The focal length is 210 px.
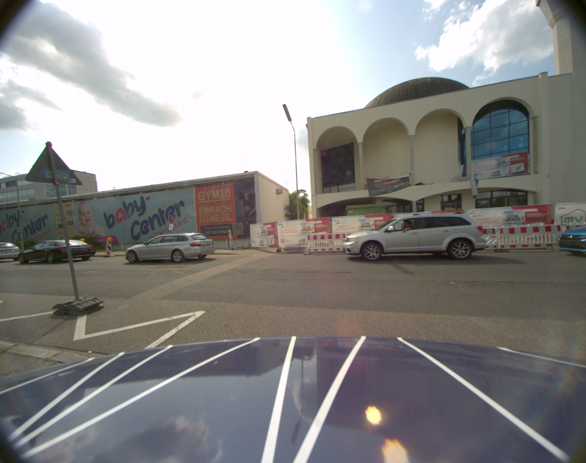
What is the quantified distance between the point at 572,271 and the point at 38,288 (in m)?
16.1

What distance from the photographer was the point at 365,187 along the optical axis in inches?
883

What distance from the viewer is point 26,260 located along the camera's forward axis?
13326mm

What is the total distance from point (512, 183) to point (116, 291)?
82.1ft

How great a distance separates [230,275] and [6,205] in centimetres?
4750

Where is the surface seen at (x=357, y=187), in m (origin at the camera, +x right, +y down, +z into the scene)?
(7.29, -5.26, 23.59)

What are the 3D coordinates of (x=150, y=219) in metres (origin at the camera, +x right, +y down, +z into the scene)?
(-17.21, -1.75, 24.68)

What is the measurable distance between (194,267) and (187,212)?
54.0ft

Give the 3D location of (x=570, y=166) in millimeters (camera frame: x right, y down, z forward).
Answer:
(20609, -5010, 15356)

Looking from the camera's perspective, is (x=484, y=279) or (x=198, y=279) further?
(x=198, y=279)

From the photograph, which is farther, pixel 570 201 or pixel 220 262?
pixel 570 201

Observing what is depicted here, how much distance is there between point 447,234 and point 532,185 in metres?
16.1

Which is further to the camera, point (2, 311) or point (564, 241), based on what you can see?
point (564, 241)

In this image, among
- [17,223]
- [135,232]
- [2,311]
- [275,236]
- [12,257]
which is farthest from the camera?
[17,223]

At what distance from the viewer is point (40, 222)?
29500mm

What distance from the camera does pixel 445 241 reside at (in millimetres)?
7068

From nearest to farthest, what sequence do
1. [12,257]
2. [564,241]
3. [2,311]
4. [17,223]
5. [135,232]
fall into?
[2,311] < [564,241] < [12,257] < [135,232] < [17,223]

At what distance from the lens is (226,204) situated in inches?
874

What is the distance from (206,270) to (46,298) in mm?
4273

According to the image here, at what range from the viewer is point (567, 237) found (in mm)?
7059

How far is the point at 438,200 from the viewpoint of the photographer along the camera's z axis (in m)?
18.7

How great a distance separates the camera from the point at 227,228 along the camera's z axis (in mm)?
22241

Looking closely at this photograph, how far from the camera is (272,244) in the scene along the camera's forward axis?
1377cm
